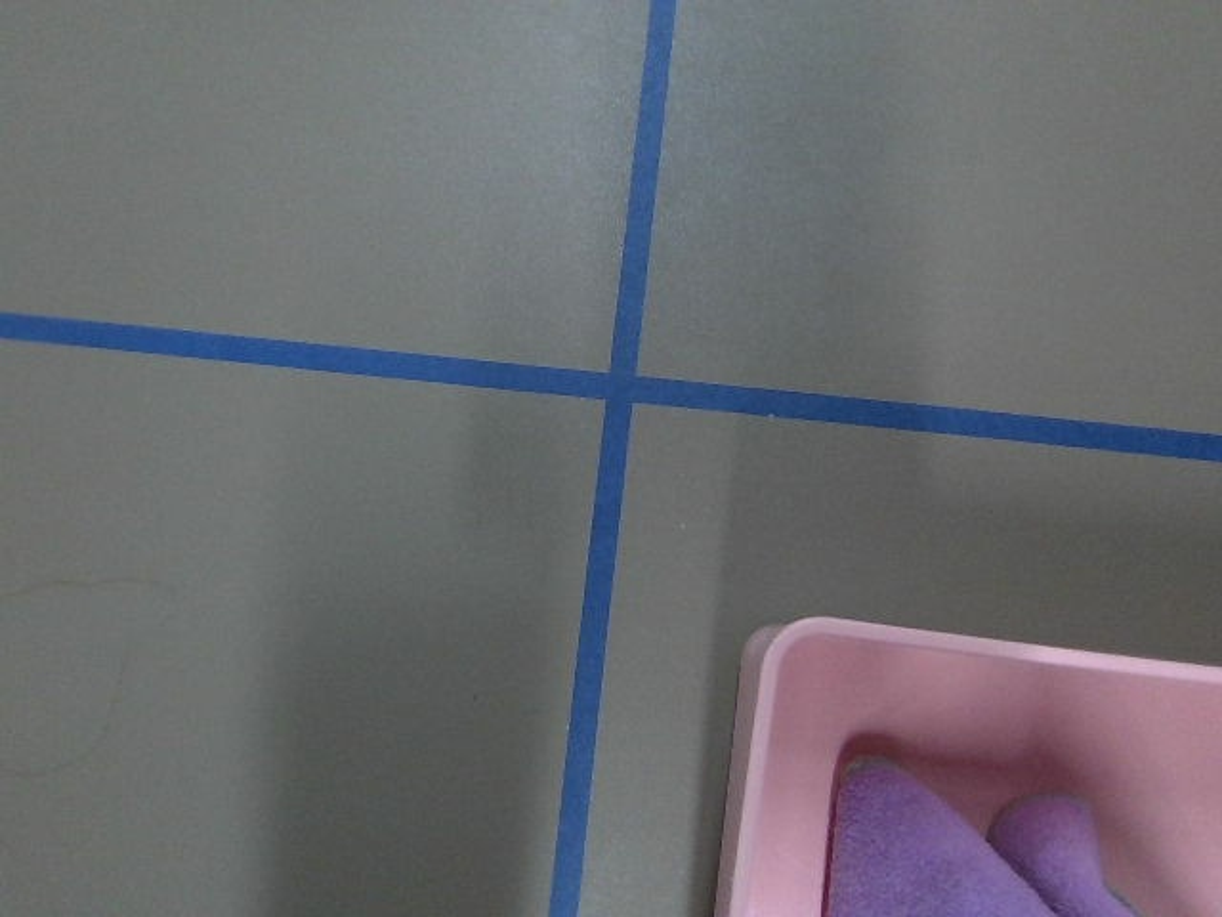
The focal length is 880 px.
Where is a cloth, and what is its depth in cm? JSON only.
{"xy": [955, 839], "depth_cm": 27.3}
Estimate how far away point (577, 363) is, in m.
0.332
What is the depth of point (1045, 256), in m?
0.334
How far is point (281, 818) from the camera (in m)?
0.316
